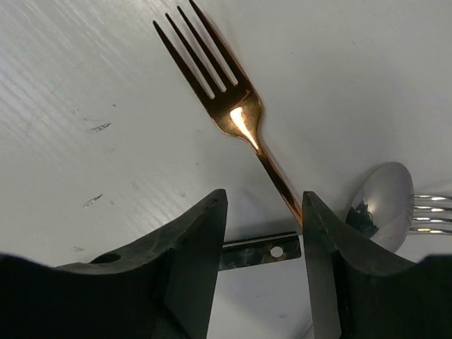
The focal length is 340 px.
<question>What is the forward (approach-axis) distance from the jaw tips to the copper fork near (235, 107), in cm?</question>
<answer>3.3</answer>
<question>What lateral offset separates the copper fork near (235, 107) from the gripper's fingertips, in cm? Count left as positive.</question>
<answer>1.3</answer>
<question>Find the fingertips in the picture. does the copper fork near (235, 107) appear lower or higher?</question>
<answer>higher</answer>
